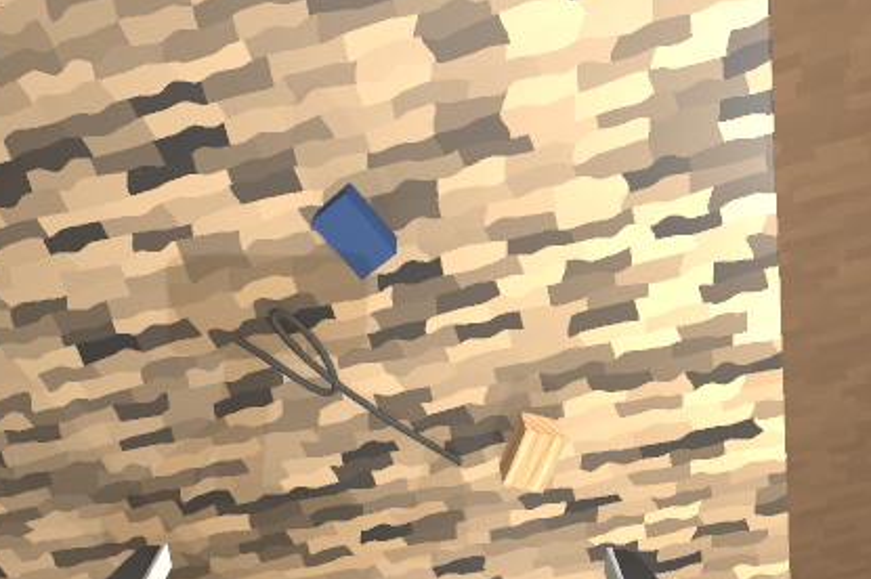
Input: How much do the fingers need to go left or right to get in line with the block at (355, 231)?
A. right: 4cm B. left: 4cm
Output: B
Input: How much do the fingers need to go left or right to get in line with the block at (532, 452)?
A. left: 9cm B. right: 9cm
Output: B
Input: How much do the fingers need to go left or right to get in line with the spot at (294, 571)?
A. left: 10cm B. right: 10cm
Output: A
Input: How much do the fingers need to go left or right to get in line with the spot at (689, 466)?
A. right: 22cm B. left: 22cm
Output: A
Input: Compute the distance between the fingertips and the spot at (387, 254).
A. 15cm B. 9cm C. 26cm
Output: C
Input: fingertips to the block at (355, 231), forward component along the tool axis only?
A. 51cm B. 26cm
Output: B
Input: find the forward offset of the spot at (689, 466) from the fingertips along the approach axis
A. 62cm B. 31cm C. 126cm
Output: B
